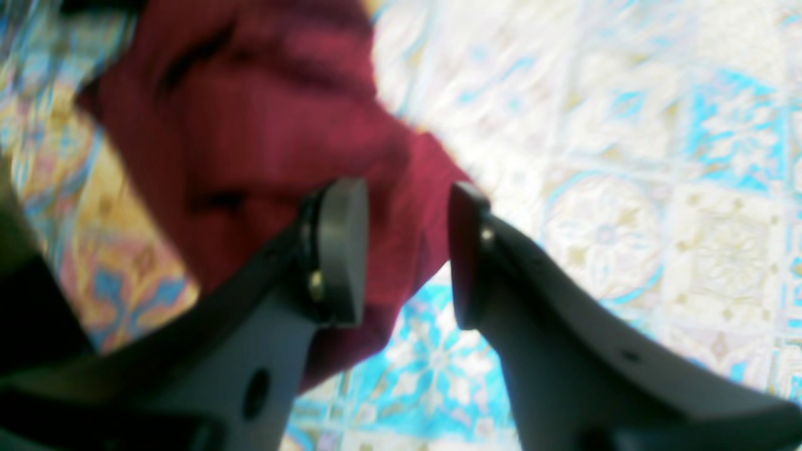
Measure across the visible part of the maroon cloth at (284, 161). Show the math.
Real size: about 14.8 cm
Opposite edges: (169, 238), (376, 101)
Size in pixels = sqrt((376 - 169)^2 + (238 - 101)^2) = 248 px
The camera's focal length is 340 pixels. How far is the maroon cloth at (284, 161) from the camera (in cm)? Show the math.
Depth = focal length * real size / size in pixels = 340 * 14.8 / 248 = 20.3 cm
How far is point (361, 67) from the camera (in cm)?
21.9
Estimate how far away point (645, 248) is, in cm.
22.4
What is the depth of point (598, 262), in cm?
22.0
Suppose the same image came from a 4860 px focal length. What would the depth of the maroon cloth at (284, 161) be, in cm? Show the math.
Depth = focal length * real size / size in pixels = 4860 * 14.8 / 248 = 290.0 cm
